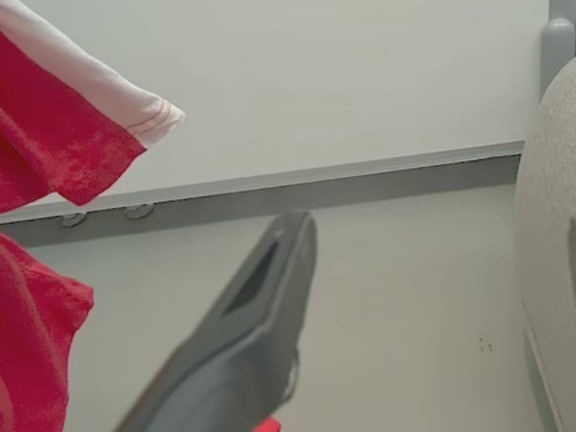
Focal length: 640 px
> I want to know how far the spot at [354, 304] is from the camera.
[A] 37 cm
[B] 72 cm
B
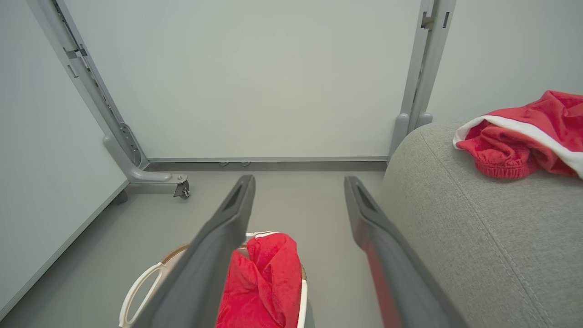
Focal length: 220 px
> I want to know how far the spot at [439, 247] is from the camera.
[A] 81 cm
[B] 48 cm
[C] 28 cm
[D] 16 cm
C
